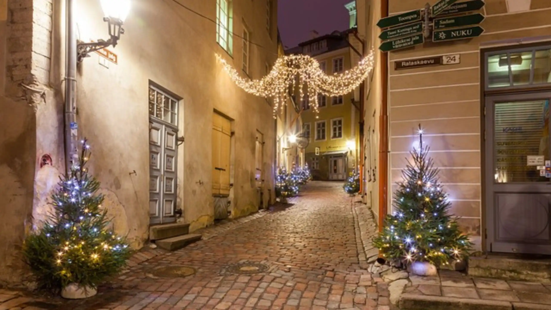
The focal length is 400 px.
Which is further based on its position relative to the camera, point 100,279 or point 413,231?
point 413,231

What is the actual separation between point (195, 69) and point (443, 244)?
20.6 feet

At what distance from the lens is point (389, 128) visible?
6250 millimetres

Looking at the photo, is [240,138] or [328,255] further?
[240,138]

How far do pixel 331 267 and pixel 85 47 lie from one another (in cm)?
463

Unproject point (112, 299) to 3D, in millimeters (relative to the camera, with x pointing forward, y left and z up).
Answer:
(4449, 1820, -1618)

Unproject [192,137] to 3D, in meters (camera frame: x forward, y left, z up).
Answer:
(8.78, 1.84, 0.38)

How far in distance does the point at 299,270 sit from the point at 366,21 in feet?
33.2

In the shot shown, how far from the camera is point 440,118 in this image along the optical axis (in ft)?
19.4

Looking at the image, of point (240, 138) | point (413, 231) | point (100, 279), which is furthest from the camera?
point (240, 138)

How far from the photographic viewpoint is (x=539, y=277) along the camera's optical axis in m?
4.92

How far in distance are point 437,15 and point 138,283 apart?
5.59m

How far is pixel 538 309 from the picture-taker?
13.0 ft

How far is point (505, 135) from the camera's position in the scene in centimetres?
575

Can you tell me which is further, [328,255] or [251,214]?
[251,214]

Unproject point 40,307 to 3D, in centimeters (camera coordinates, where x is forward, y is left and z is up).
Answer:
(408, 240, -156)

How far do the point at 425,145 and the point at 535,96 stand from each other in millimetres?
1603

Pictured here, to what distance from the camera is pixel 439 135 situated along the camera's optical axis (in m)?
5.91

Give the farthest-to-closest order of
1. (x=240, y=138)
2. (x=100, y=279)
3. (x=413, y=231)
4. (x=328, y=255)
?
(x=240, y=138)
(x=328, y=255)
(x=413, y=231)
(x=100, y=279)

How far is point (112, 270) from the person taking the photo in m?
4.51

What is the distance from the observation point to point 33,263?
14.2ft

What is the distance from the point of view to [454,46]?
19.3ft

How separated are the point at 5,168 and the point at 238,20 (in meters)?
8.78
